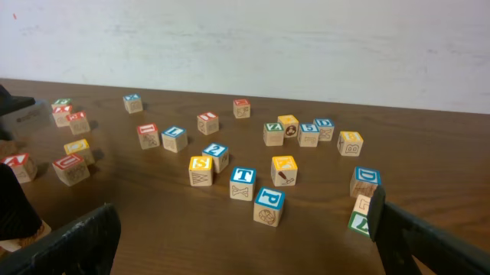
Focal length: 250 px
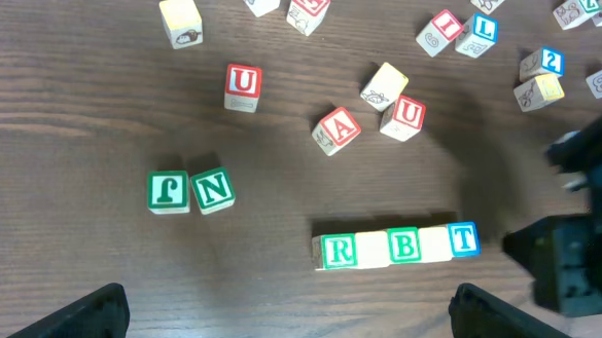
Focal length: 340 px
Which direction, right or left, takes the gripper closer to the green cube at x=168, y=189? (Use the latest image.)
left

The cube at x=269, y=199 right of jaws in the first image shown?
Yes.

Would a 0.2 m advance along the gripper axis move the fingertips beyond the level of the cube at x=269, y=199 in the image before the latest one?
Yes.

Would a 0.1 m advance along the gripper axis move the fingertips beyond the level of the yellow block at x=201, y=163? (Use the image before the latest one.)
No.

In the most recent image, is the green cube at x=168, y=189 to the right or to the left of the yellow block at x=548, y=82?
left

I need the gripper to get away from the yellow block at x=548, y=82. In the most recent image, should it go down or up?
down

